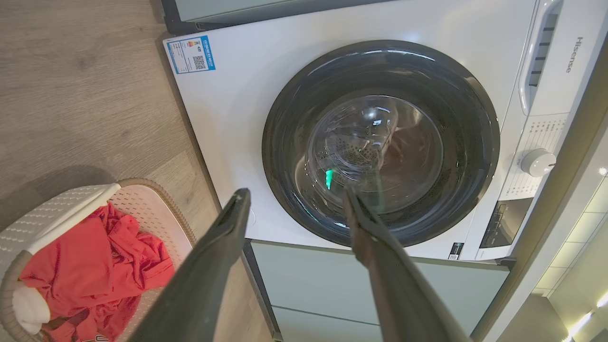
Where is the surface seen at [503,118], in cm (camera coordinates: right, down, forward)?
(37.8, -8.8, 42.8)

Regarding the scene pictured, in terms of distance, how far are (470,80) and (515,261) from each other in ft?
1.85

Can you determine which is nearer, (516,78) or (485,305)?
(516,78)

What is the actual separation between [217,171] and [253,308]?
0.73 metres

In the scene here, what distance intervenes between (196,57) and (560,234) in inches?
37.19

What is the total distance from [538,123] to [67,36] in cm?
86.1

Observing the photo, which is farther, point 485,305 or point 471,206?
point 485,305

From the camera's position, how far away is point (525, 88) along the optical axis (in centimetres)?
38.8

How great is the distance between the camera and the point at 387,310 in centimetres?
6.4

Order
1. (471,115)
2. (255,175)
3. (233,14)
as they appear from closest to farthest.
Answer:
(471,115)
(233,14)
(255,175)

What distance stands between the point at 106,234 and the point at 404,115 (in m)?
0.59

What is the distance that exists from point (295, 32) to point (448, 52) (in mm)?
269

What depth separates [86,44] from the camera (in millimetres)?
396

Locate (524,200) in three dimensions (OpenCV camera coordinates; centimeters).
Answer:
(50.8, 8.2, 51.6)

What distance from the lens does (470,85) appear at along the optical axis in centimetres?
37.5

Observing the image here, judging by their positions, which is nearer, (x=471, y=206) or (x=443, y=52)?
(x=443, y=52)

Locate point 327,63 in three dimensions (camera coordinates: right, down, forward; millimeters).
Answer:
(45, -182, 419)

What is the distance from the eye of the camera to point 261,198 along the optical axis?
0.67 metres

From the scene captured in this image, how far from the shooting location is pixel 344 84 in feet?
1.47

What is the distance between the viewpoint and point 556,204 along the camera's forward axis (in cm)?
50.2

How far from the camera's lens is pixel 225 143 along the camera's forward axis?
0.61m

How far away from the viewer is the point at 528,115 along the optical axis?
1.365 ft

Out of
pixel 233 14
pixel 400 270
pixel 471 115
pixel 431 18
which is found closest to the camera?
pixel 400 270
